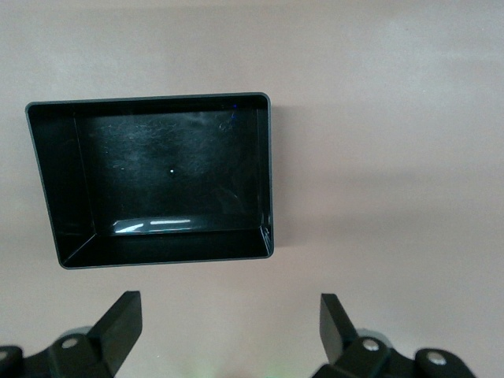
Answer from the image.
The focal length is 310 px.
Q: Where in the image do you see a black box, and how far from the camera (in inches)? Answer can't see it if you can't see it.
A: (157,181), 21 inches
